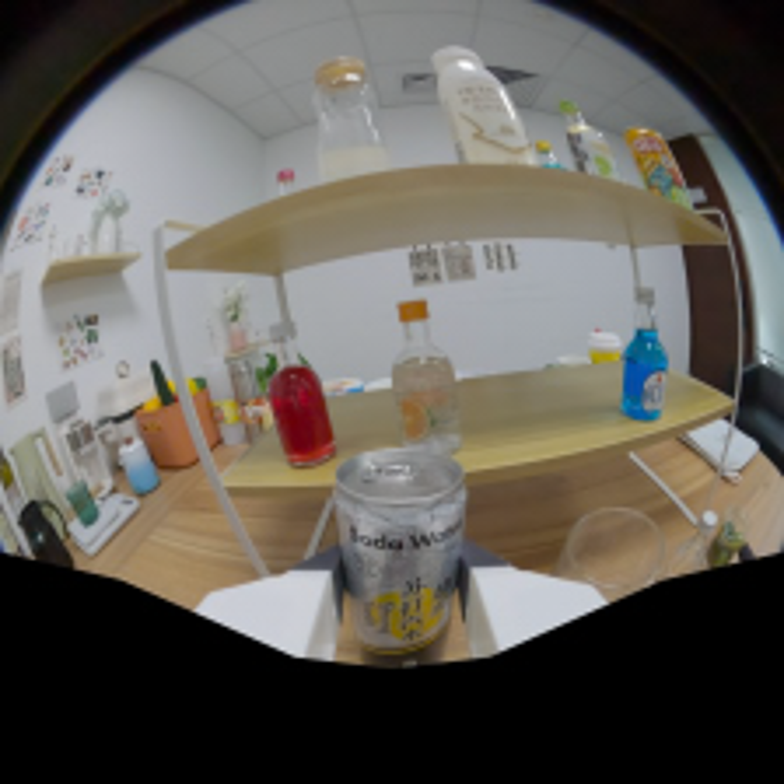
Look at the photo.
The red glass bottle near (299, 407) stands 9.2 cm high.
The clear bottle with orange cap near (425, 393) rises 9.3 cm from the shelf.
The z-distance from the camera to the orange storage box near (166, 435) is 53.1 cm.
